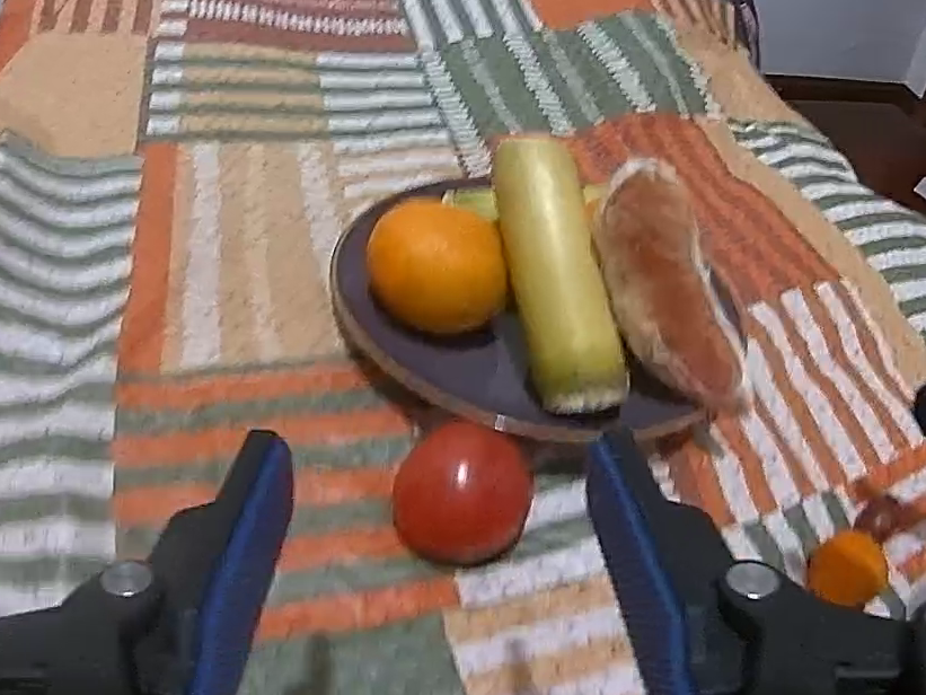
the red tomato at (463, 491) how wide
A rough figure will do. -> Looks like 45 millimetres.
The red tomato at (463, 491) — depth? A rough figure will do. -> Somewhere near 215 millimetres.
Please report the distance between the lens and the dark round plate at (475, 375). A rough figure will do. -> Maybe 281 millimetres.
